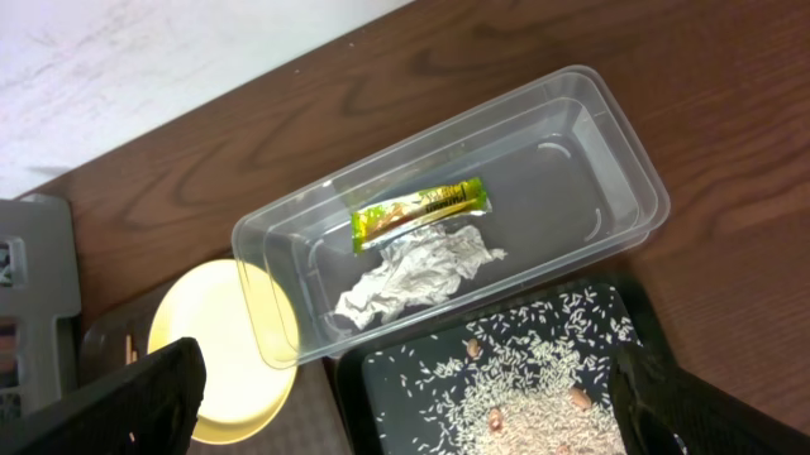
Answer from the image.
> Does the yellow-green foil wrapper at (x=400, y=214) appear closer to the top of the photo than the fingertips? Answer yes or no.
Yes.
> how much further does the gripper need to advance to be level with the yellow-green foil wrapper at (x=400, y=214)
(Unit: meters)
0.293 m.
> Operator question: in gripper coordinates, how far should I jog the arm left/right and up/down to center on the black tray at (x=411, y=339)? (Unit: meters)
Right: 0.008 m; down: 0.192 m.
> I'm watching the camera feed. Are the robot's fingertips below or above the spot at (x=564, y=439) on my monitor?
Above.
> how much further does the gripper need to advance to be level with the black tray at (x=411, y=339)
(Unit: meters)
0.241 m.
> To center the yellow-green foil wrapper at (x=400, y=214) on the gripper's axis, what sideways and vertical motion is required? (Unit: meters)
Left: 0.003 m; down: 0.083 m.
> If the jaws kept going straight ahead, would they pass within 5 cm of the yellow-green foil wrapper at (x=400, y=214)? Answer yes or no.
No.
